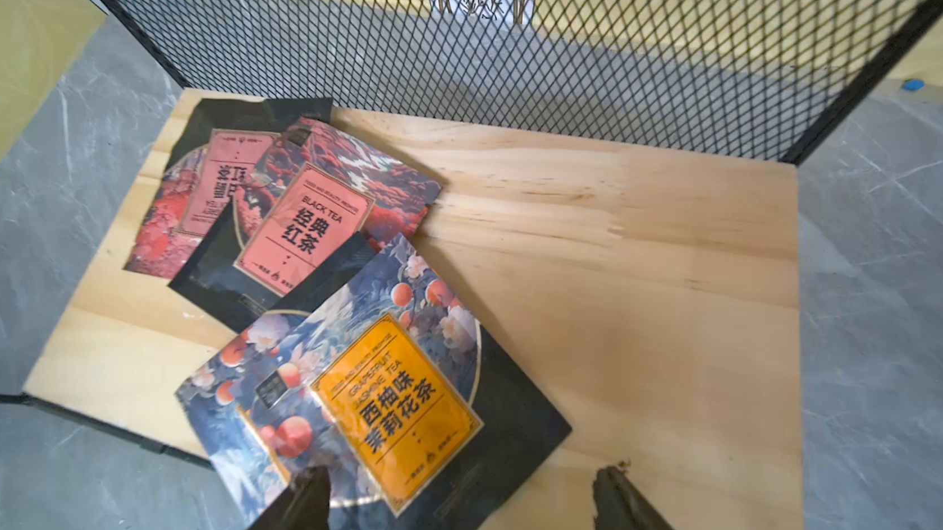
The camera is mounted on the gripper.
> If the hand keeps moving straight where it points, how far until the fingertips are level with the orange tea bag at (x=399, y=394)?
It's 1.4in.
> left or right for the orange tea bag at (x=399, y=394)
Left, that's it.
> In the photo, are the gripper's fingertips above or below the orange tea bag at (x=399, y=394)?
The gripper's fingertips appear below the orange tea bag at (x=399, y=394) in the photo.
